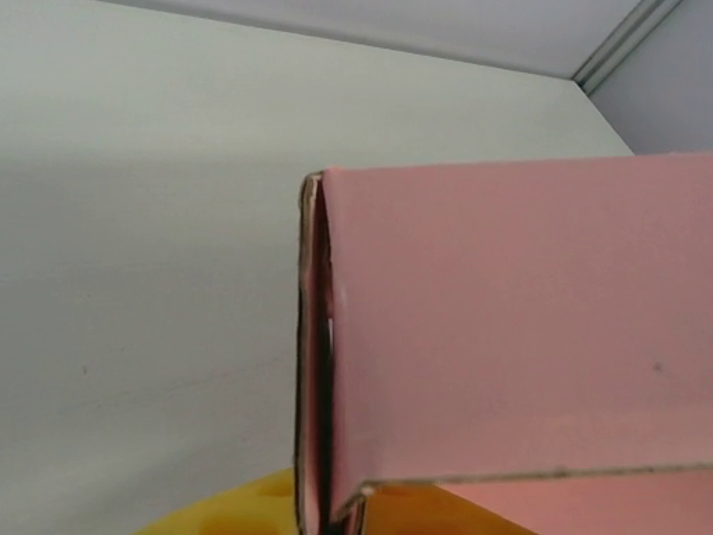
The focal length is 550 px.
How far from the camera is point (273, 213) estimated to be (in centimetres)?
31.8

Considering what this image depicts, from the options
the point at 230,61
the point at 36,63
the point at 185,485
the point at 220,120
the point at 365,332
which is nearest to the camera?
the point at 365,332

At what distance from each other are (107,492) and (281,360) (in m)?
0.096

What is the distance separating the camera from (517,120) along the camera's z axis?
1.813ft

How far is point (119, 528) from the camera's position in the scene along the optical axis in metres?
0.190

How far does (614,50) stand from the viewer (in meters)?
0.692

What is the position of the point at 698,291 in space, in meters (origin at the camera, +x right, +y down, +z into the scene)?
(0.041, 0.003, 0.066)

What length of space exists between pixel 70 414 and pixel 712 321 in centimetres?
21.3

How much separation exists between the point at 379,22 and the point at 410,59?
1.81 inches

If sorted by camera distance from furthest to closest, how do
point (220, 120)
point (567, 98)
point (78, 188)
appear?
point (567, 98), point (220, 120), point (78, 188)

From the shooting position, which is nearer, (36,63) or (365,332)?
(365,332)

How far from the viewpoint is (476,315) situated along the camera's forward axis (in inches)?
2.54

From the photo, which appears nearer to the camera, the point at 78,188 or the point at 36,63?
the point at 78,188

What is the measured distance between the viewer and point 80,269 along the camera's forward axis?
240 mm

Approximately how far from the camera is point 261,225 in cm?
30.8

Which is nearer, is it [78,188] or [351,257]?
[351,257]

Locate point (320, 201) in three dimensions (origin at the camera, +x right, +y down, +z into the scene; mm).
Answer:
(-5, -9, 79)

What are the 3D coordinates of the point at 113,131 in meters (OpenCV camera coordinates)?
(-0.132, -0.074, 0.295)

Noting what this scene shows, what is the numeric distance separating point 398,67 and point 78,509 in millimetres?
430

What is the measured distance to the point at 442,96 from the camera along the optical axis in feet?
1.659

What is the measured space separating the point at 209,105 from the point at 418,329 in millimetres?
317

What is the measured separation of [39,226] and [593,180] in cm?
24.2

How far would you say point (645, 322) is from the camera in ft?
0.209
